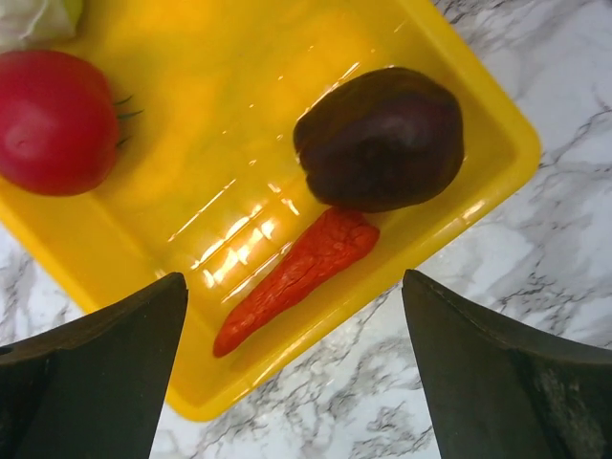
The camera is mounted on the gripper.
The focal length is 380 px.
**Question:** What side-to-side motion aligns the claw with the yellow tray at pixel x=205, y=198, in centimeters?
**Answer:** left: 6.5 cm

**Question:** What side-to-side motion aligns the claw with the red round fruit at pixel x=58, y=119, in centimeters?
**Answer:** left: 12.4 cm

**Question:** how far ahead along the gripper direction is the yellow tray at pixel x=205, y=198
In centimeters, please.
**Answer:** about 10.4 cm

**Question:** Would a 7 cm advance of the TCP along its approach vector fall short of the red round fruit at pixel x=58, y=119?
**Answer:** yes

